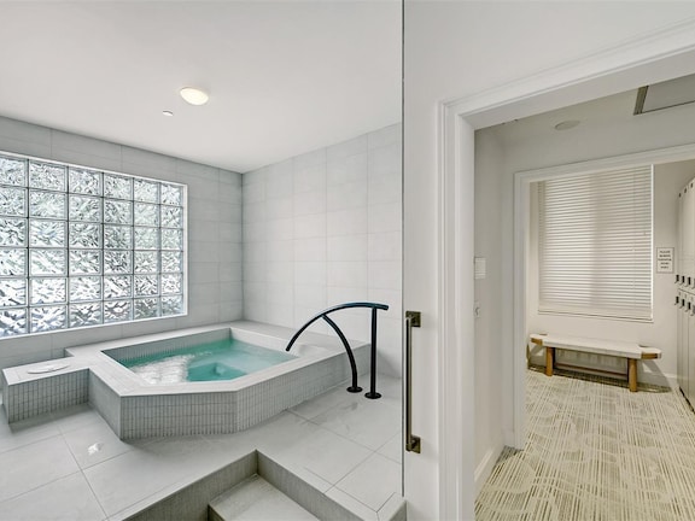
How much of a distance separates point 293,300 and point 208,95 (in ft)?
8.91

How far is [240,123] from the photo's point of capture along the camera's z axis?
139 inches

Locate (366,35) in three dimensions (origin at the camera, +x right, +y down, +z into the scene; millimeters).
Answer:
(123, -1500, 2184)

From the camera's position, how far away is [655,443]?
98.9 inches

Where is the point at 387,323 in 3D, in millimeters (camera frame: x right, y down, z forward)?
(439, 690, 3576)

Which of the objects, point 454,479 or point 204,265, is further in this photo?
point 204,265

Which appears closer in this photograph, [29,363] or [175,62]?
[175,62]

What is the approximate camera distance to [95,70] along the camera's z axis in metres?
2.52

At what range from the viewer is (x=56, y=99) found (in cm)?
295

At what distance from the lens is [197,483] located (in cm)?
177

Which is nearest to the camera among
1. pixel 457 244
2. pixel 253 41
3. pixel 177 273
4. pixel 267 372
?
pixel 457 244

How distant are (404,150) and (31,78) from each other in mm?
3155

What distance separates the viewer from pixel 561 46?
1.10 metres

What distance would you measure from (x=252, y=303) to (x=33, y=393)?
2.86 metres

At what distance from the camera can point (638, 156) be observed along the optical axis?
2.07 metres

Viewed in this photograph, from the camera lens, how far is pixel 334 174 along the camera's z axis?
4.14m

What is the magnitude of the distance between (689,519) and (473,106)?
8.20 feet

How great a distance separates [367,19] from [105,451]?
320 cm

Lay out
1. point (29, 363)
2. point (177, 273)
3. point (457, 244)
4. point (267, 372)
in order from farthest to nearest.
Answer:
point (177, 273), point (29, 363), point (267, 372), point (457, 244)

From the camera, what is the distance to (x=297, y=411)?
2.63 metres

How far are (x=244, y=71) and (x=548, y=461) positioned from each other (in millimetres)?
3670

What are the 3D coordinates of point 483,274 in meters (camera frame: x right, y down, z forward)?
(0.84, 0.09, 2.03)

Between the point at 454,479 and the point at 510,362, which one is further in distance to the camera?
the point at 510,362
